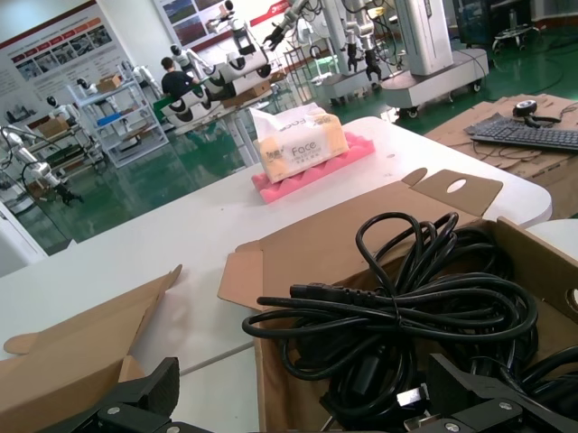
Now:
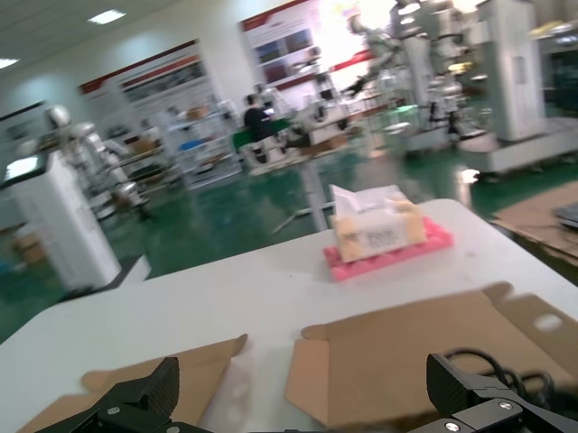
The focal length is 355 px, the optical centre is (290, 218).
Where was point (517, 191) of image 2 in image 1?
[435, 122]
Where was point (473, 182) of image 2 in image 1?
[395, 120]
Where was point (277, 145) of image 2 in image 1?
[198, 100]
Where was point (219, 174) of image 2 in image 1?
[145, 148]
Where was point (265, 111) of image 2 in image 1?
[184, 74]
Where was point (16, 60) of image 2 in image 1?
out of view
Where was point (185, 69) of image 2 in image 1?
[87, 36]
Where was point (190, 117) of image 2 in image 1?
[102, 89]
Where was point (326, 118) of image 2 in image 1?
[245, 65]
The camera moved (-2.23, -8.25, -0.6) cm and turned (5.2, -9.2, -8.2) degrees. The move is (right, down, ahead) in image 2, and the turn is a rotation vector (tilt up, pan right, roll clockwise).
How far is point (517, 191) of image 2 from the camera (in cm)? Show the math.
In image 1: (435, 122)
Lens distortion: small
Without the rotation = (435, 122) rotated by (-5.2, 9.2, 8.2) degrees = (514, 176)
Shift in y = 176 - 191 = -15 px
Pixels from centre = 176 - 218 = -42 px
Depth = (focal length * move down - pixels from centre * move ahead) / shift = (355 * (-8.25) - (-42) * (-0.6)) / (-15) = (-2928.75 - 25.2) / (-15) = -2953.95 / (-15) = 196.9 cm
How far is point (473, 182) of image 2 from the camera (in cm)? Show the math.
In image 1: (395, 120)
Lens distortion: small
Without the rotation = (395, 120) rotated by (-5.2, 9.2, 8.2) degrees = (469, 169)
Shift in y = 169 - 182 = -13 px
Pixels from centre = 169 - 218 = -49 px
Depth = (focal length * move down - pixels from centre * move ahead) / shift = (355 * (-8.25) - (-49) * (-0.6)) / (-13) = (-2928.75 - 29.4) / (-13) = -2958.15 / (-13) = 227.6 cm
